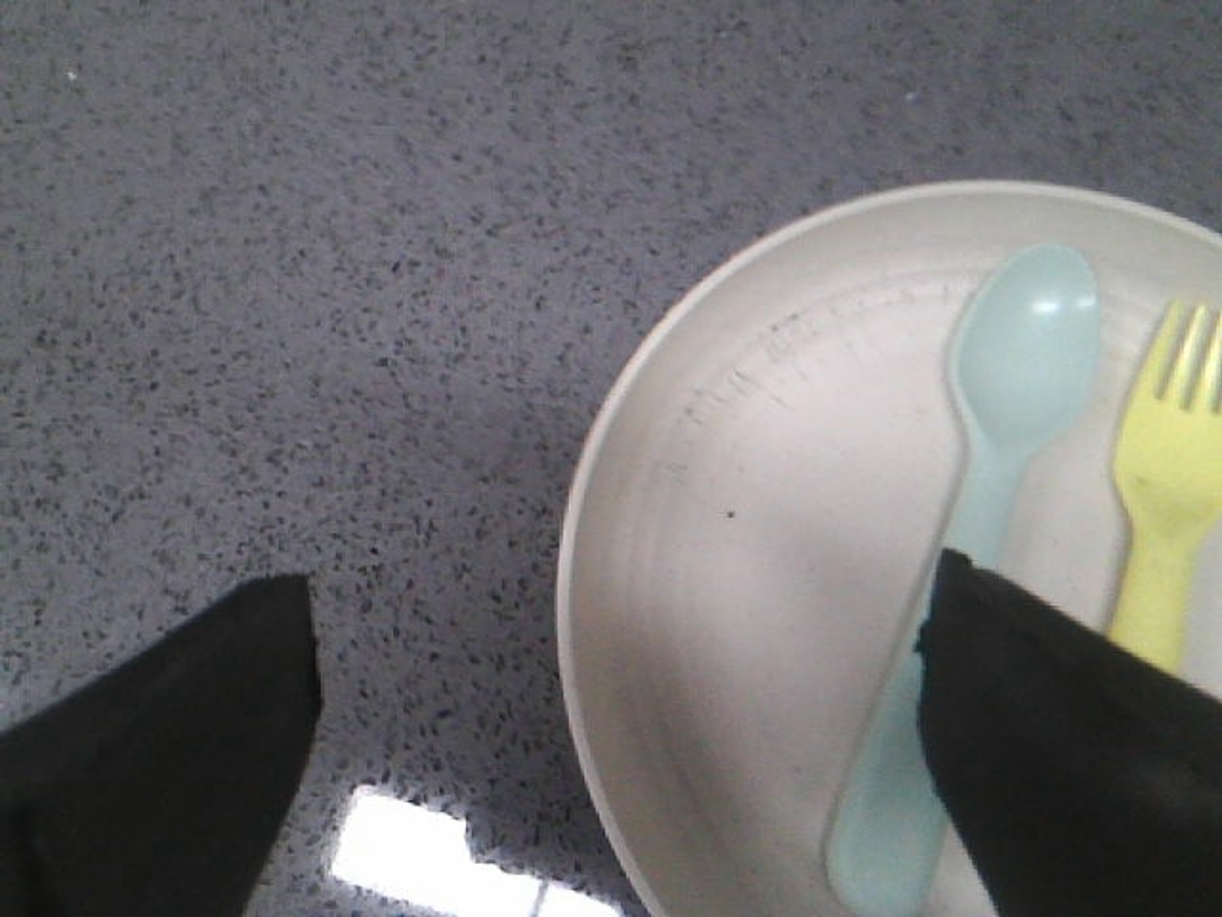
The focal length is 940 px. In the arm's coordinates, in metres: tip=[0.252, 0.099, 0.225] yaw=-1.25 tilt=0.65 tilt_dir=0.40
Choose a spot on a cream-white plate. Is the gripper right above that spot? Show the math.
Cream-white plate: at (764, 575)
Spot straight below the gripper: (621, 695)
Gap right in the image ≈ 0.034 m
Gap up in the image ≈ 0.029 m
Image right, in the arm's axes = (cos(yaw), sin(yaw)) = (cos(-1.25), sin(-1.25)) = (0.315, -0.949)
Image up, in the arm's axes = (-sin(yaw), cos(yaw)) = (0.949, 0.315)
Move = gap right × image right + gap up × image up = 0.034 × (0.315, -0.949) + 0.029 × (0.949, 0.315) = (0.038, -0.023) m
New position = tip + move = (0.252, 0.099) + (0.038, -0.023) = (0.290, 0.076) m
Distance to move = √(0.038² + (-0.023)²) = 0.044 m
Lined up (within 0.02 m)? 0.044 ≥ 0.02, so no
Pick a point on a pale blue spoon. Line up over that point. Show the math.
Pale blue spoon: at (993, 497)
Spot straight below the gripper: (621, 695)
Gap right in the image ≈ 0.088 m
Gap up in the image ≈ 0.048 m
Image right, in the arm's axes = (cos(yaw), sin(yaw)) = (cos(-1.25), sin(-1.25)) = (0.315, -0.949)
Image up, in the arm's axes = (-sin(yaw), cos(yaw)) = (0.949, 0.315)
Move = gap right × image right + gap up × image up = 0.088 × (0.315, -0.949) + 0.048 × (0.949, 0.315) = (0.073, -0.068) m
New position = tip + move = (0.252, 0.099) + (0.073, -0.068) = (0.325, 0.031) m
Distance to move = √(0.073² + (-0.068)²) = 0.100 m
Lined up already (within 0.02 m)? 0.100 ≥ 0.02, so no
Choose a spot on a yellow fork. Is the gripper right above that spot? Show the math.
Yellow fork: at (1165, 480)
Spot straight below the gripper: (621, 695)
Gap right in the image ≈ 0.127 m
Gap up in the image ≈ 0.053 m
Image right, in the arm's axes = (cos(yaw), sin(yaw)) = (cos(-1.25), sin(-1.25)) = (0.315, -0.949)
Image up, in the arm's axes = (-sin(yaw), cos(yaw)) = (0.949, 0.315)
Move = gap right × image right + gap up × image up = 0.127 × (0.315, -0.949) + 0.053 × (0.949, 0.315) = (0.090, -0.104) m
New position = tip + move = (0.252, 0.099) + (0.090, -0.104) = (0.342, -0.005) m
Distance to move = √(0.090² + (-0.104)²) = 0.138 m
Lined up (within 0.02 m)? 0.138 ≥ 0.02, so no
